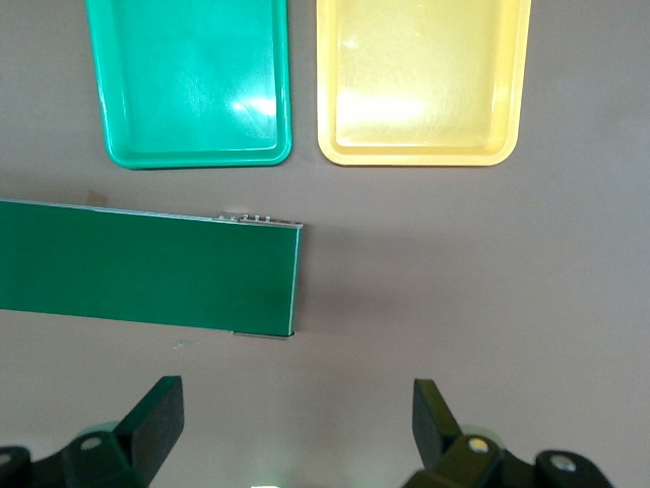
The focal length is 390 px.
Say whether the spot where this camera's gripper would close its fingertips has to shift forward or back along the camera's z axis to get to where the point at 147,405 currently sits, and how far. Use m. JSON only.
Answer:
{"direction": "back", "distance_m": 0.038}

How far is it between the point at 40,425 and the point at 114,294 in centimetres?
32.8

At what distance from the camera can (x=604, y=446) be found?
0.643 metres

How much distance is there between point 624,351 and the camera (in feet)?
1.991

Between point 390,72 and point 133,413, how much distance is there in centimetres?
51.4

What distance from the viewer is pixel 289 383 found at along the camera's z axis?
62.7 centimetres

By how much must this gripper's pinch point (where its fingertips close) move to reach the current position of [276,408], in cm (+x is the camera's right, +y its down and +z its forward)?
(-7.2, 20.4, 47.3)

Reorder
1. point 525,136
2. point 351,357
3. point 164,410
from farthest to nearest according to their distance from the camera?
point 351,357 → point 525,136 → point 164,410

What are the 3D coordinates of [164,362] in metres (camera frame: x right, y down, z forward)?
(-0.260, 0.185, 0.622)

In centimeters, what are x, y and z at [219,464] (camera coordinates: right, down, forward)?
(-18.3, 37.0, 66.2)

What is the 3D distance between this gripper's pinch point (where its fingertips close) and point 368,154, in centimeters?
41.5

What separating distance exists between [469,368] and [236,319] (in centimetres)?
37.0

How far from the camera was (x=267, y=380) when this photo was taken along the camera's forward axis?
626mm

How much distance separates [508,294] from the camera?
23.23 inches

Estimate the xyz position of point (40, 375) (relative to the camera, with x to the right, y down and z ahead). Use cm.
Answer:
(-46.5, 21.0, 62.9)

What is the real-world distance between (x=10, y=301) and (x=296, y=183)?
0.418 metres

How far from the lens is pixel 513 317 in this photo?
59.8cm

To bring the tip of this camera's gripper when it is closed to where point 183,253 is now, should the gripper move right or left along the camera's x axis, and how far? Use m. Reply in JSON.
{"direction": "left", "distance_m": 0.178}

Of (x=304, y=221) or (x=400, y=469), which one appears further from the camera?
(x=400, y=469)

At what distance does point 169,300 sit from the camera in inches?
20.68

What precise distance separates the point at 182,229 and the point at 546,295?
0.534 metres

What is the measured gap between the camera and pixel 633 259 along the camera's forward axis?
0.575 metres

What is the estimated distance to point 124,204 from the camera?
22.41 inches

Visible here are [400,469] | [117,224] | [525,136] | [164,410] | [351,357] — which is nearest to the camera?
[164,410]

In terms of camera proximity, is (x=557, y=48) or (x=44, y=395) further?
(x=44, y=395)

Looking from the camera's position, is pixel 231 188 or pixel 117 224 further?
pixel 231 188

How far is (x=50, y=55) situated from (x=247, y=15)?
273 millimetres
